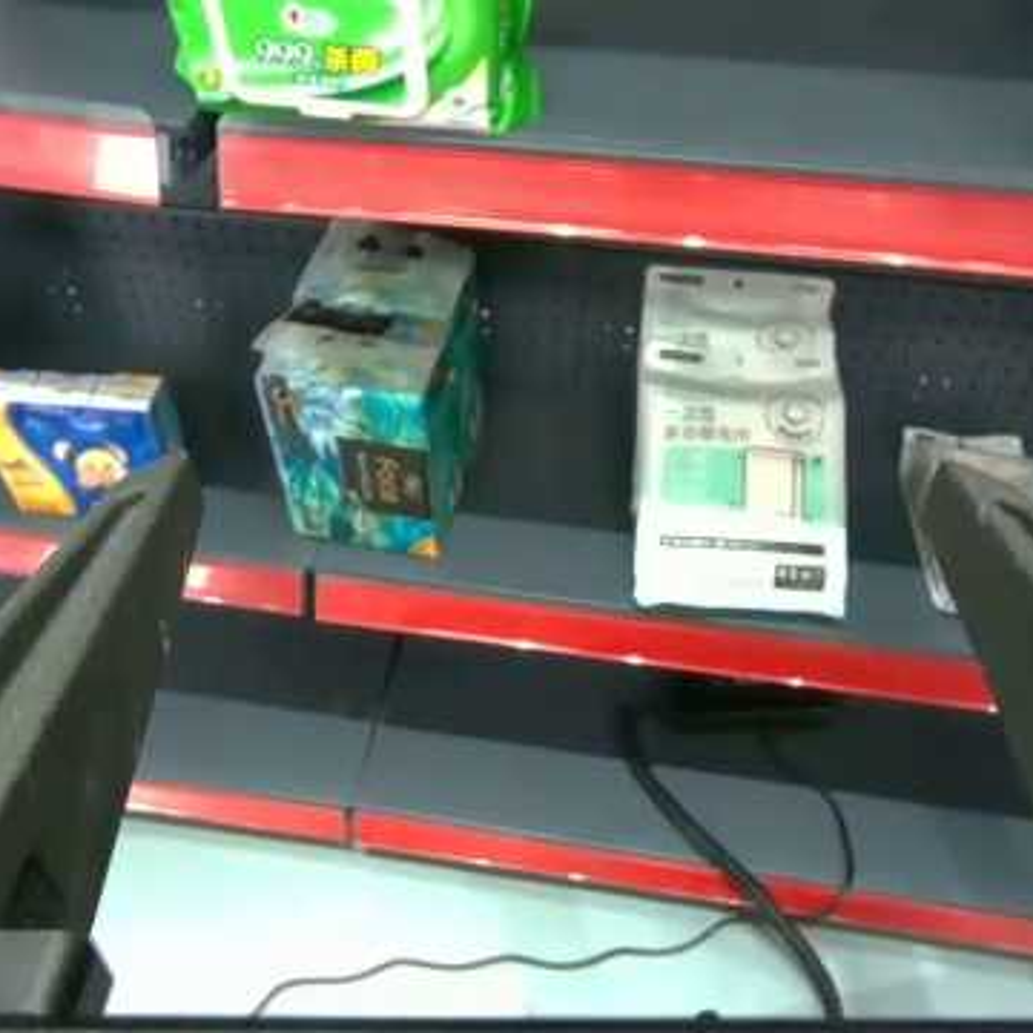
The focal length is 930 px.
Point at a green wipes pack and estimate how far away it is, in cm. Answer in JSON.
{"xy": [322, 58], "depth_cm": 47.8}
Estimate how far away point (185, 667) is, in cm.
115.6
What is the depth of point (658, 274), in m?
0.873
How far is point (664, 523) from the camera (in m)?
0.768
